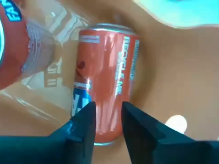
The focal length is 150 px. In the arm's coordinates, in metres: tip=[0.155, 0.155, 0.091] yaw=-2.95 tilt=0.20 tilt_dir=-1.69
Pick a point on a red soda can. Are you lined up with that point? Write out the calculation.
Red soda can: pixel (105, 86)
Where the gripper would land: (100, 100)
Offset right in the image ≈ 0.006 m
Offset up in the image ≈ 0.013 m
Image right, in the arm's axes = (cos(yaw), sin(yaw)) = (cos(-2.95), sin(-2.95)) = (-0.982, -0.190)
Image up, in the arm's axes = (-sin(yaw), cos(yaw)) = (0.190, -0.982)
Move = offset right × image right + offset up × image up = 0.006 × (-0.982, -0.190) + 0.013 × (0.190, -0.982) = (-0.003, -0.014) m
New position = tip + move = (0.155, 0.155) + (-0.003, -0.014) = (0.152, 0.141) m
Distance to move = √((-0.003)² + (-0.014)²) = 0.014 m
Lined up (within 0.02 m)? 0.014 < 0.02, so yes
